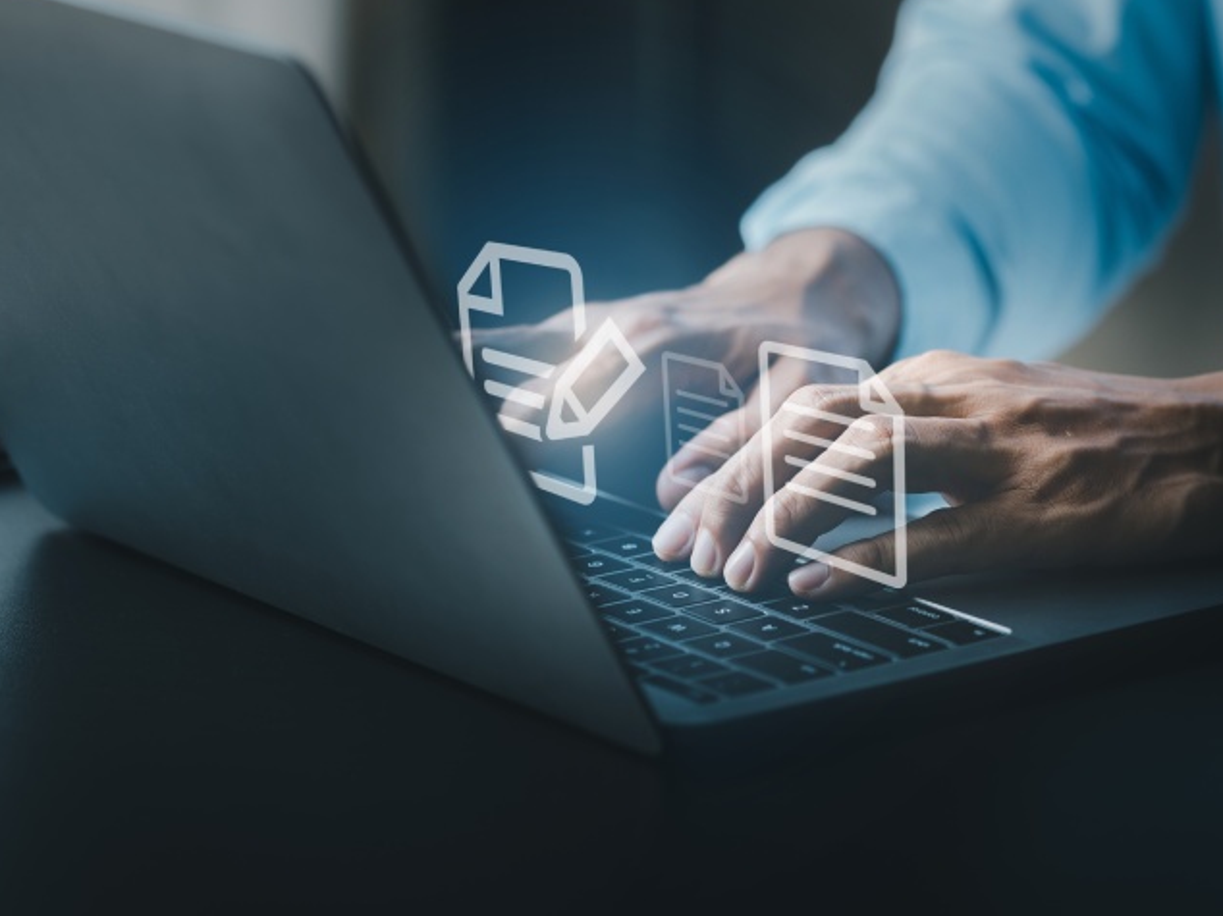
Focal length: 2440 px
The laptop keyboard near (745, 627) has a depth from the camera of 0.74 m.
